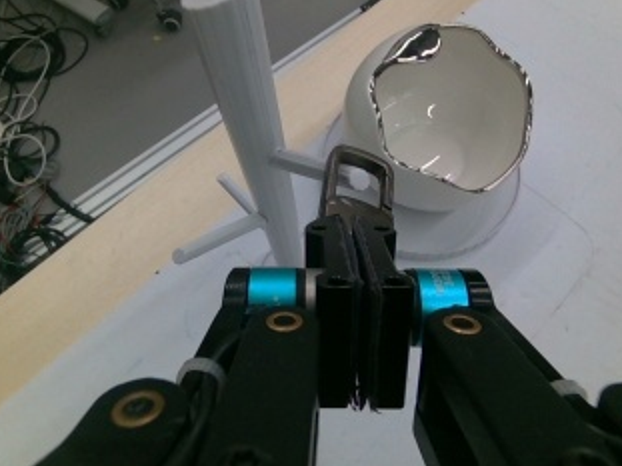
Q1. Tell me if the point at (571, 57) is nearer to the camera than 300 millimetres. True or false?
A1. false

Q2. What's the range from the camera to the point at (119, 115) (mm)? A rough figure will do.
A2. about 1242 millimetres

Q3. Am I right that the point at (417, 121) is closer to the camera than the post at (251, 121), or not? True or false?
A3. false

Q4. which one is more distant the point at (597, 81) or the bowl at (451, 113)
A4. the point at (597, 81)

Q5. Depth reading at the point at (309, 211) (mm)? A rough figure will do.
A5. about 356 millimetres

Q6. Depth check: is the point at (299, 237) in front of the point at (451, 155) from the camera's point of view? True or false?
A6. true

